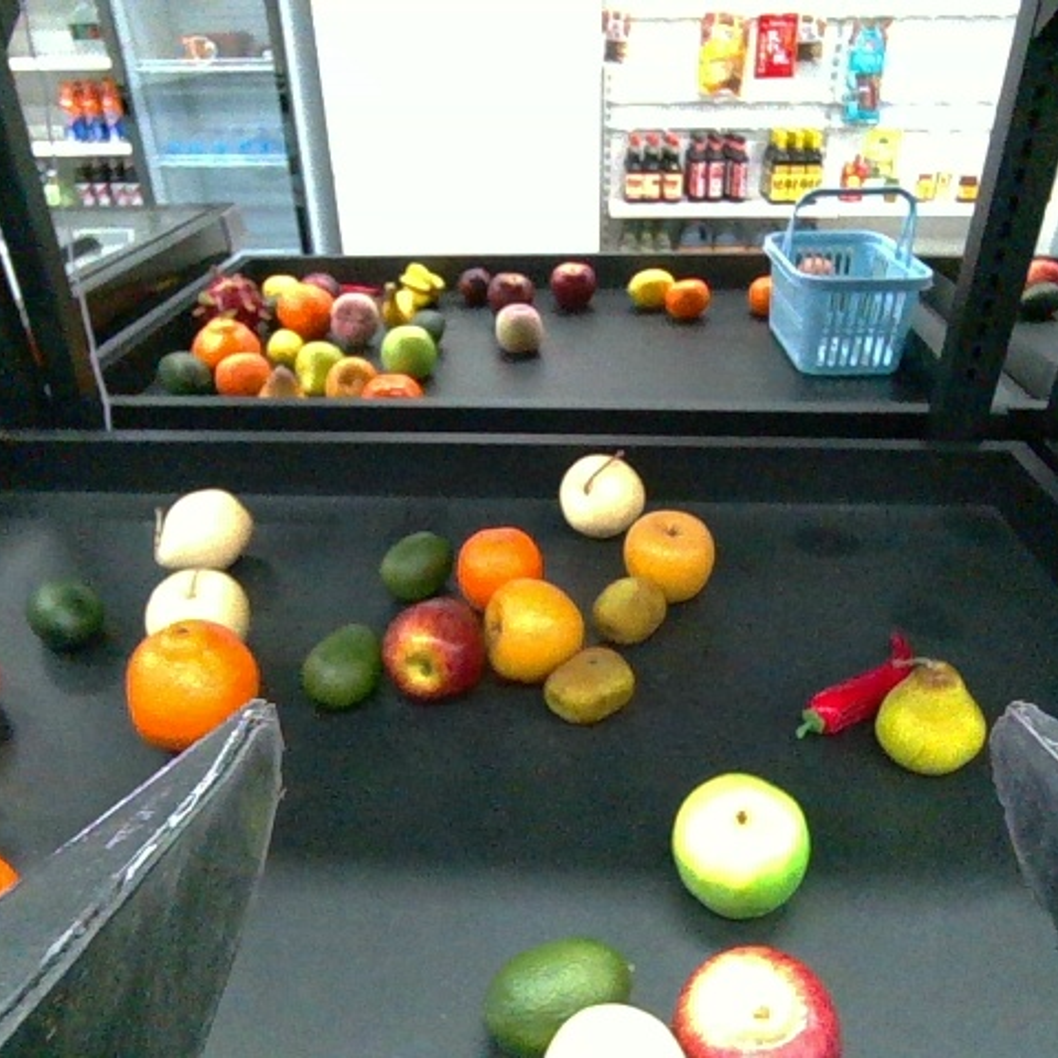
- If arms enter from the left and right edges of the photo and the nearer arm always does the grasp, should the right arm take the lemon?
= yes
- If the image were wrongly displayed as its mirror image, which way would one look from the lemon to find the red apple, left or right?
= right
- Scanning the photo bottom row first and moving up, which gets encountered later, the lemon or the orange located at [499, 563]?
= the orange
